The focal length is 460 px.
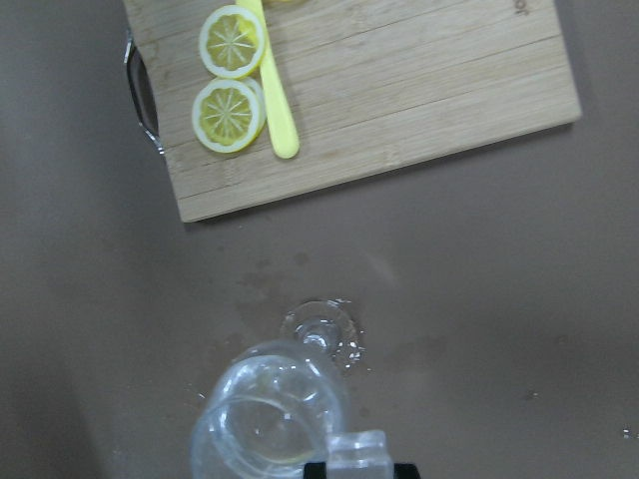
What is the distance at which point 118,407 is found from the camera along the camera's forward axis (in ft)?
1.424

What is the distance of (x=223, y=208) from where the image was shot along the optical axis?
15.50 inches

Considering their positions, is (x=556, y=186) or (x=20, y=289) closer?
(x=556, y=186)

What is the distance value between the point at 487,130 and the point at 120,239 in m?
0.331

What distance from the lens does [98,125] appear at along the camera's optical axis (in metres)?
0.421

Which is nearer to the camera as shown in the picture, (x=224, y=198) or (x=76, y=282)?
(x=224, y=198)

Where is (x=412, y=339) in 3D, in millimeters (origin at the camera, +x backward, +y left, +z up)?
(-388, -77, -86)

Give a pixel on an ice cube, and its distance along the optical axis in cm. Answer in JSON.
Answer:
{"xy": [358, 449], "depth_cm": 15.6}

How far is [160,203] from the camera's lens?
417 mm

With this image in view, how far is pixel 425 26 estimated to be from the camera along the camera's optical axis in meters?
0.357

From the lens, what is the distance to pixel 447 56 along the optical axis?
1.169 feet

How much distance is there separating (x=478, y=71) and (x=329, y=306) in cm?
22.3

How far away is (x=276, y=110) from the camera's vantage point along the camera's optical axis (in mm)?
373

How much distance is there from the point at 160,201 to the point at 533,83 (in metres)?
0.324

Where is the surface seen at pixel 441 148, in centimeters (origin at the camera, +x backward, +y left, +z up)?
(-36.2, -9.5, 7.0)

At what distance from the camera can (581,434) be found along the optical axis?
372 millimetres

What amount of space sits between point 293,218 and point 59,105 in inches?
9.59

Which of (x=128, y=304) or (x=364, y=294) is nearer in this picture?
(x=364, y=294)
